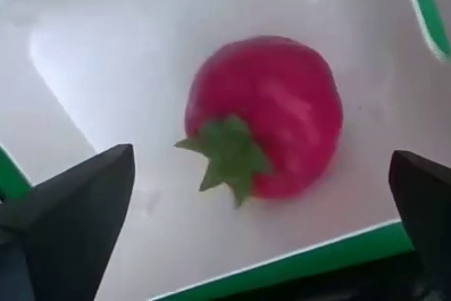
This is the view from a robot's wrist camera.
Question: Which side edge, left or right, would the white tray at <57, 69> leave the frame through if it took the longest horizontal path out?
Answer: Right

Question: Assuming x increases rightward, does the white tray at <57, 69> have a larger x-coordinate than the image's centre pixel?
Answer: No

